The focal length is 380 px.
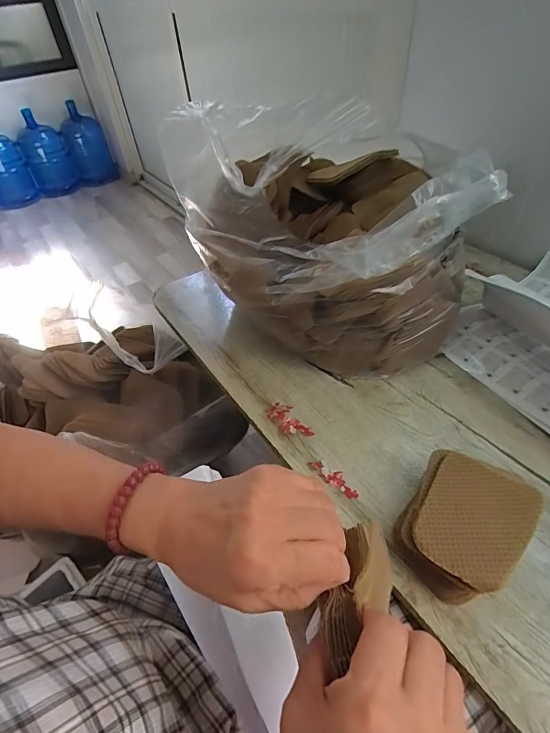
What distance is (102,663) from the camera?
0.675 ft

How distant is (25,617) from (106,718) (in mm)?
70

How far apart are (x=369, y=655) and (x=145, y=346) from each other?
76.2 cm

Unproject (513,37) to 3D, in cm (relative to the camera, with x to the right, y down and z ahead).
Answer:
(53.8, -74.0, 86.3)

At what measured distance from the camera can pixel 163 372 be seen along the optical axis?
0.790 metres

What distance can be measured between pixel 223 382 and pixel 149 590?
0.917ft

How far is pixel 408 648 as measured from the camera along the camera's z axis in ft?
0.628

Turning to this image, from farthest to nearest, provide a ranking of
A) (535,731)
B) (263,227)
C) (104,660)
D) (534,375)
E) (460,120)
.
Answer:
(460,120) → (534,375) → (263,227) → (535,731) → (104,660)

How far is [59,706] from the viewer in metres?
0.169

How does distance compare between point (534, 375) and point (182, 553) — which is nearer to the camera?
point (182, 553)

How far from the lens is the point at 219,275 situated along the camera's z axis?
51.9cm

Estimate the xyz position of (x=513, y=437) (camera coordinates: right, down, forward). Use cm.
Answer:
(30.1, 9.0, 48.4)

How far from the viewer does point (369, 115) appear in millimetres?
567

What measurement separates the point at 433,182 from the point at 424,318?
0.543 ft

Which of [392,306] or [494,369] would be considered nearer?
[392,306]

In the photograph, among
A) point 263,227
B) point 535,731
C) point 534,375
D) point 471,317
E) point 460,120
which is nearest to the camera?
point 535,731

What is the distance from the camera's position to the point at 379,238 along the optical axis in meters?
0.373

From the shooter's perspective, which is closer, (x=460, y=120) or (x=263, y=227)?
(x=263, y=227)

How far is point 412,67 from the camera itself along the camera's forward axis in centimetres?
83.9

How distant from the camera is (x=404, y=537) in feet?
1.242

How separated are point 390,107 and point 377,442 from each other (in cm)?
84.2

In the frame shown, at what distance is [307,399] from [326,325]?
0.358ft

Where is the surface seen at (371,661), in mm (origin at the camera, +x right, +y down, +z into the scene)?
(45, 139, 180)
